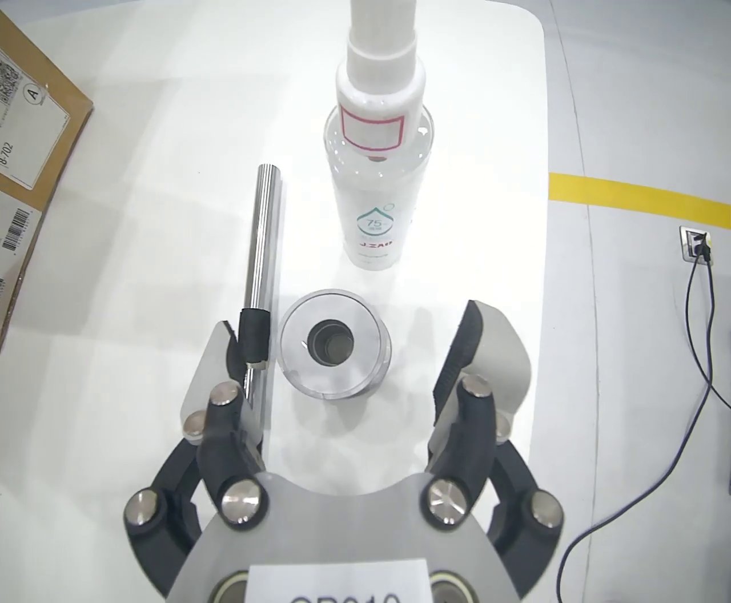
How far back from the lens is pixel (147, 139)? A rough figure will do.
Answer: The depth is 0.22 m.
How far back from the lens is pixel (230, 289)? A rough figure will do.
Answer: The depth is 0.19 m.
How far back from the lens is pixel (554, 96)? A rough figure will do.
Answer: The depth is 0.93 m.
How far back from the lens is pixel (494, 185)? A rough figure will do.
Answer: The depth is 0.20 m.
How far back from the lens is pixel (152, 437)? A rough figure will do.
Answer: The depth is 0.18 m.
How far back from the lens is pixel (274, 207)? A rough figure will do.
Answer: The depth is 0.19 m.
